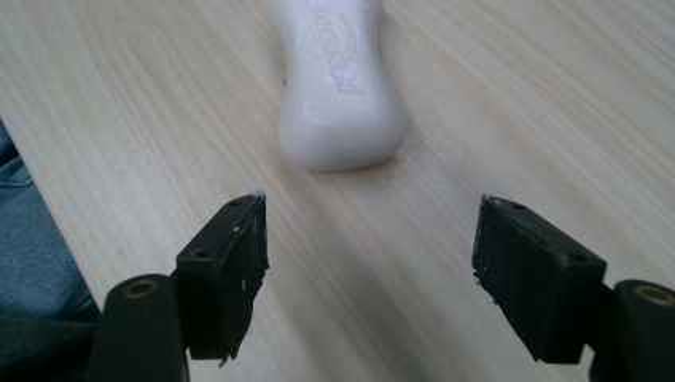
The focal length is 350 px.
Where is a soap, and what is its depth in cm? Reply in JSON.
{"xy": [341, 88], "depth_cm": 12.9}
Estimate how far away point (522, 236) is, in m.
0.077
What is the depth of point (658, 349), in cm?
5.1
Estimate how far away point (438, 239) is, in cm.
14.4
